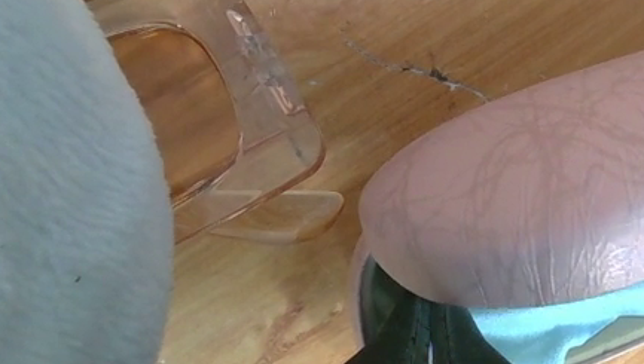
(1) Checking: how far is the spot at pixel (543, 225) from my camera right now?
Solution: 91 millimetres.
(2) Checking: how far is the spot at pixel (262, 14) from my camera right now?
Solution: 124 millimetres.
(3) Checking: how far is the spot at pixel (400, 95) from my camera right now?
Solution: 137 millimetres.
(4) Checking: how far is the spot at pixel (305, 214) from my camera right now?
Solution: 142 millimetres.
